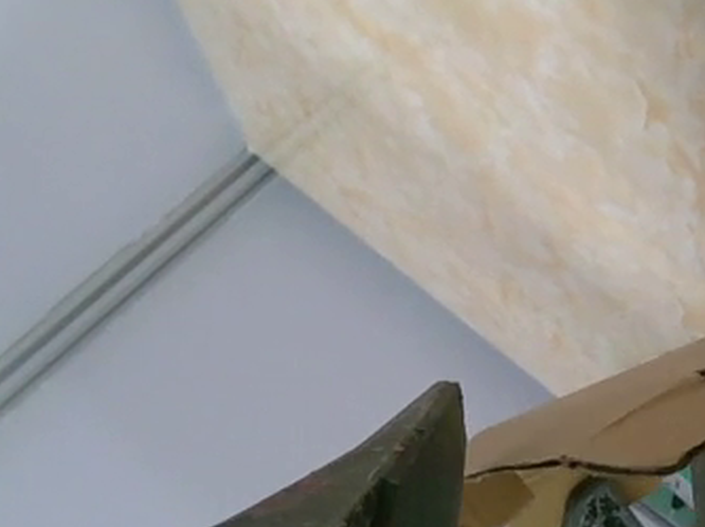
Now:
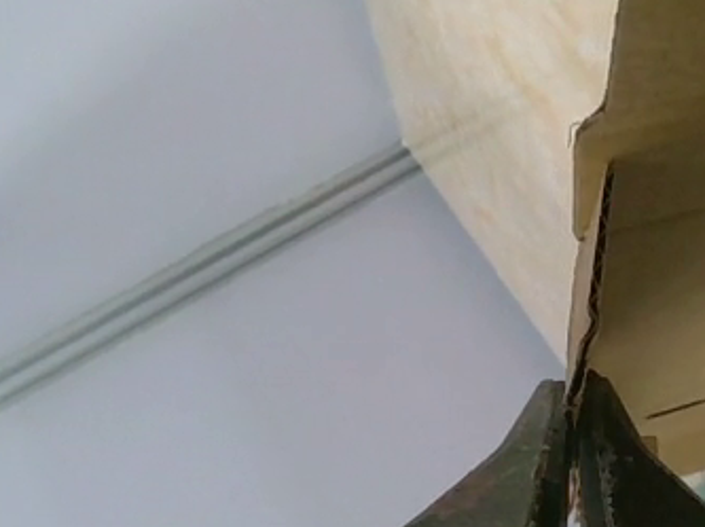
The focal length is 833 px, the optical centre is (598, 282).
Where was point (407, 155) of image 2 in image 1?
[257, 161]
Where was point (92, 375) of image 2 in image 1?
out of view
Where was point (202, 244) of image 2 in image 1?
[58, 300]
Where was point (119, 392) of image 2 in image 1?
[5, 477]
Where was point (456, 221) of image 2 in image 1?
[323, 217]
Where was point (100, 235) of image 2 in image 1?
out of view
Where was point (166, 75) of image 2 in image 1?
out of view
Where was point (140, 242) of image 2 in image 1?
out of view
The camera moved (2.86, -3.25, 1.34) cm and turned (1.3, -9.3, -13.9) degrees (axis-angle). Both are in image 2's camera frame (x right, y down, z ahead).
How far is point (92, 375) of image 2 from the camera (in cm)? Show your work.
In image 1: out of view, so can't triangulate
Depth by eye: about 77.8 cm
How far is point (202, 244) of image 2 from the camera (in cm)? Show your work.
In image 1: (58, 300)
Lens distortion: too large to triangulate
Depth by eye: about 79.2 cm
